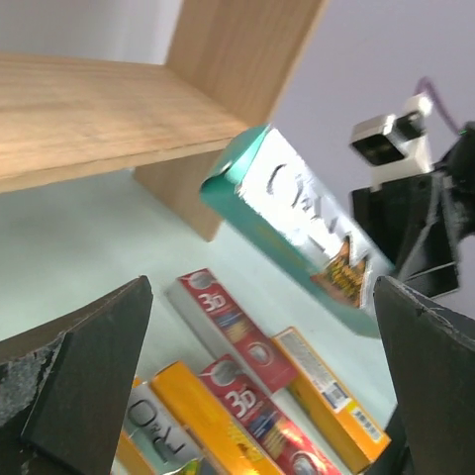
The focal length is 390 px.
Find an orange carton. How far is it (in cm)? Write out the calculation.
Location: (342, 421)
Edge pixels: (308, 413), (341, 384)
Apparent size = sqrt((341 - 308)^2 + (413 - 384)^2) = 44 px
Physical size ≈ 5.7 cm
Distance = focal length * physical size / apparent size = 390 * 5.7 / 44 = 50.5 cm
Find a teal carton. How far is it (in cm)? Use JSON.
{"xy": [260, 187], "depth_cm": 21.1}
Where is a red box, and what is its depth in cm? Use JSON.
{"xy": [272, 429], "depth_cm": 41.5}
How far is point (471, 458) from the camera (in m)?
0.081
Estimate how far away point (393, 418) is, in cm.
55.9
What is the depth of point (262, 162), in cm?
21.1
